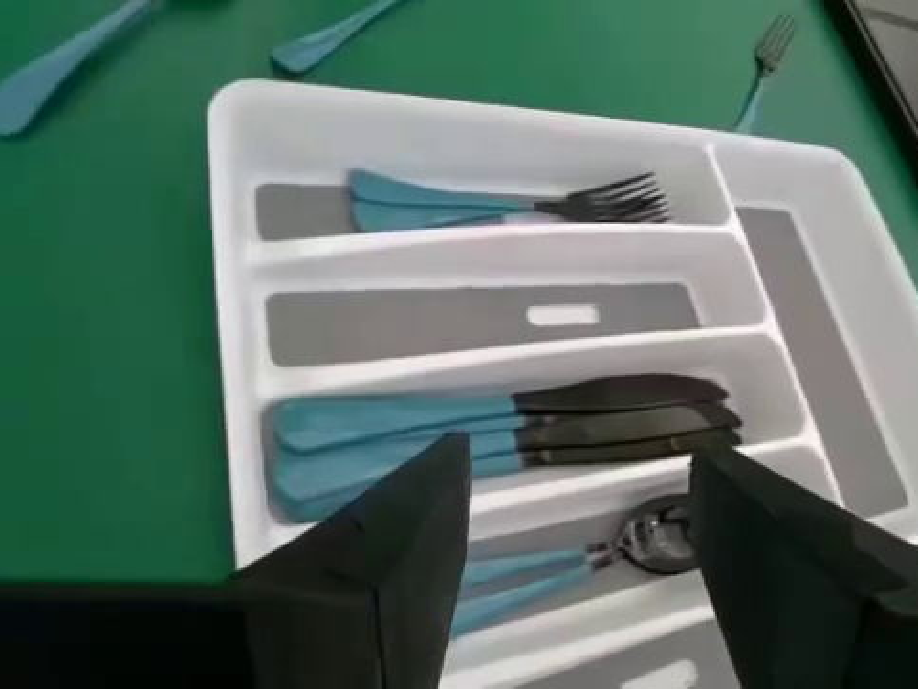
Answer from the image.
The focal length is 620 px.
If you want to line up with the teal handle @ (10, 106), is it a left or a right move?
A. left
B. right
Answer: A
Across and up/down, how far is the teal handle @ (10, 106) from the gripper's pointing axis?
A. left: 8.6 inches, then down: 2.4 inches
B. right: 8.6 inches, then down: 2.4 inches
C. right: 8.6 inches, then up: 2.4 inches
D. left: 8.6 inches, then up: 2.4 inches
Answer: D
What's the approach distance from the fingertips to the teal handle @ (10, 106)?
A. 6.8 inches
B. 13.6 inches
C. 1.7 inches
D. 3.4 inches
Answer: A
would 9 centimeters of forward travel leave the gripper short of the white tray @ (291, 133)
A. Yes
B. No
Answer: A
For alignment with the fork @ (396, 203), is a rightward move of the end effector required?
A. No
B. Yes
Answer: A
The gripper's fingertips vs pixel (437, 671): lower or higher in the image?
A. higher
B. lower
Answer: A
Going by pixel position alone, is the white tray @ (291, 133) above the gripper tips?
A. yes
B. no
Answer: A
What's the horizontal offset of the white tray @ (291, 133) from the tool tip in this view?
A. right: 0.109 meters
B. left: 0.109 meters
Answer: B
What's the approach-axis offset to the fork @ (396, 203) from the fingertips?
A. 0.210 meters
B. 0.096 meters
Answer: A
